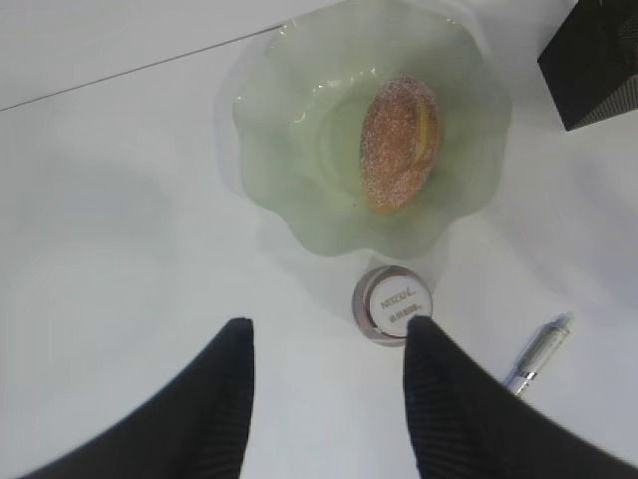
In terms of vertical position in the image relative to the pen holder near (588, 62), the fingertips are further down.
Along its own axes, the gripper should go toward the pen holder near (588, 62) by 0.194 metres right and 0.052 metres up.
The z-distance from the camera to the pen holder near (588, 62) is 0.365 metres.
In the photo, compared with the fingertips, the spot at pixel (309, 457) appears lower.
